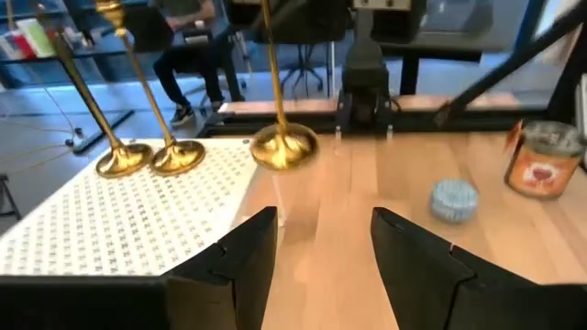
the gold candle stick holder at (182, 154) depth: 14.0 inches
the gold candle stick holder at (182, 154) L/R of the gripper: left
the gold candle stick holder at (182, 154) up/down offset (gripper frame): down: 2.0 inches
